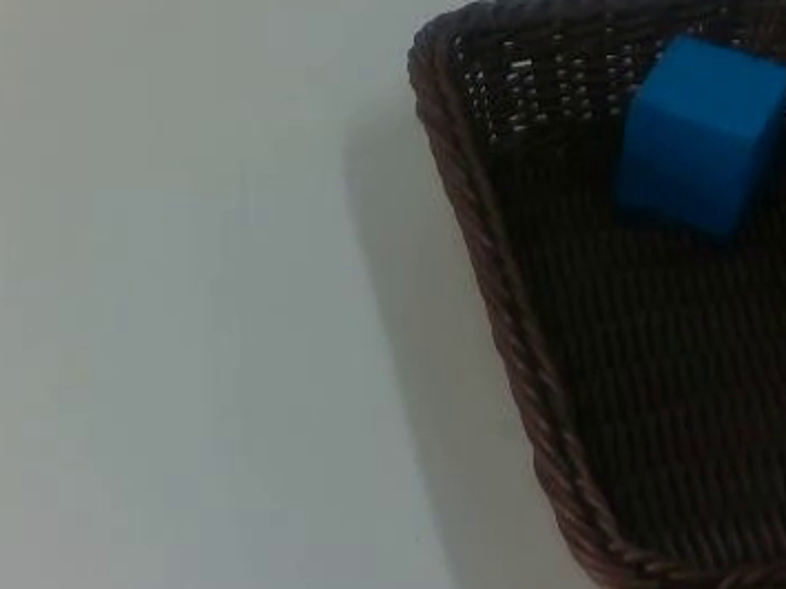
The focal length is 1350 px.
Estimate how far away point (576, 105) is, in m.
0.585
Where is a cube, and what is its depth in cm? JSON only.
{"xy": [705, 133], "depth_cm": 51.3}
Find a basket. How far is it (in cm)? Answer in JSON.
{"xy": [483, 282], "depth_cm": 46.7}
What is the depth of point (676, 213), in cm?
54.7
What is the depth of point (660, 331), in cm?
52.2
